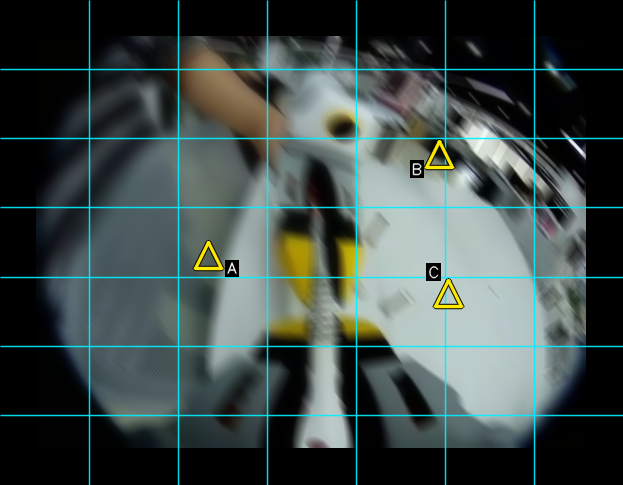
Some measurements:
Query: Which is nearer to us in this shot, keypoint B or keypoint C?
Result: keypoint C
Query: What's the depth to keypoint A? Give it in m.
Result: 0.251 metres
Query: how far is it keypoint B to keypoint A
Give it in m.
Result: 5.156 metres
